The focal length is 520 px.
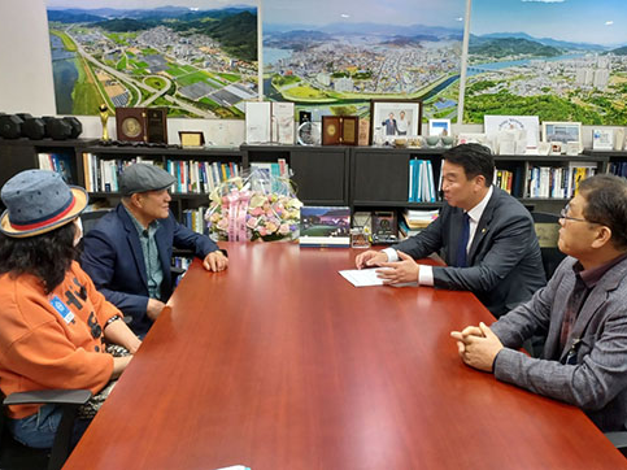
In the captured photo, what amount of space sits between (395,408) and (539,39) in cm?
373

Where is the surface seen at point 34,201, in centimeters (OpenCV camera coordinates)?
(-83, -10, 160)

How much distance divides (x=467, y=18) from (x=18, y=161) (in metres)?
3.52

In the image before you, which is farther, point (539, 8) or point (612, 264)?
point (539, 8)

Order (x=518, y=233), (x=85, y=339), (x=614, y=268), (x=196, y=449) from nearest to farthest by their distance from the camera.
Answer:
1. (x=196, y=449)
2. (x=614, y=268)
3. (x=85, y=339)
4. (x=518, y=233)

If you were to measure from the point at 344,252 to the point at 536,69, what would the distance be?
2541 mm

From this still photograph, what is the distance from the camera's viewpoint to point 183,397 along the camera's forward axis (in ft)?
4.27

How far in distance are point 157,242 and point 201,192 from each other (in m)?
1.46

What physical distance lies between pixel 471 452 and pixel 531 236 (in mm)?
1510

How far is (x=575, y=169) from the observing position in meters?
3.91

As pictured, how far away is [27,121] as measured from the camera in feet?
12.6

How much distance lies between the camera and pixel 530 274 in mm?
2415

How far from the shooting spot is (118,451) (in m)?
1.11

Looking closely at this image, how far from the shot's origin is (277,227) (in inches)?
109

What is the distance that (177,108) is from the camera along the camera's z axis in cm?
409

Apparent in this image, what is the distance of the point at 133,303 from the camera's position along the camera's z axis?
88.5 inches

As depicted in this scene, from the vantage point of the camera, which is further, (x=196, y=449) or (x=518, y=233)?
(x=518, y=233)

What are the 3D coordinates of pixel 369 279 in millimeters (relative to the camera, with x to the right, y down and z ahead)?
(238, 190, 2198)

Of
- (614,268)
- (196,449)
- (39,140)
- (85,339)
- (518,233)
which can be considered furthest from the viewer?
(39,140)

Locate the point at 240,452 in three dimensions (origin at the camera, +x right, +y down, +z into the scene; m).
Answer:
(-0.15, 0.45, 1.09)

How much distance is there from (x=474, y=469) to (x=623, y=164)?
3733 millimetres

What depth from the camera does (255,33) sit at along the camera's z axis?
3966 millimetres
